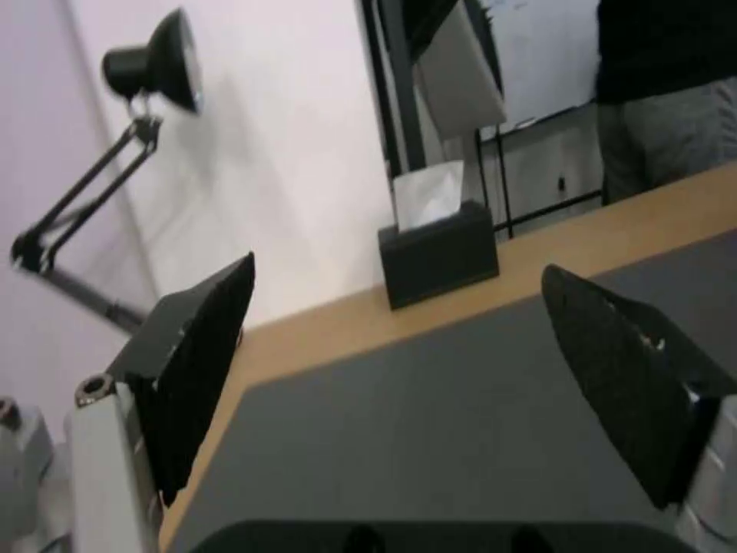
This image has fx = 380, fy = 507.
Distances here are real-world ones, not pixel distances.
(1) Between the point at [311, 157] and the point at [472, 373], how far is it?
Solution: 47.6 cm
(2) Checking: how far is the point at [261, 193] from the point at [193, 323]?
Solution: 70.9 cm
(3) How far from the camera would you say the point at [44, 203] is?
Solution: 72.5 cm
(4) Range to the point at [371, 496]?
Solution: 33.3 cm
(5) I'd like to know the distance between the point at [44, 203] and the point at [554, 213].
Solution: 296.3 cm
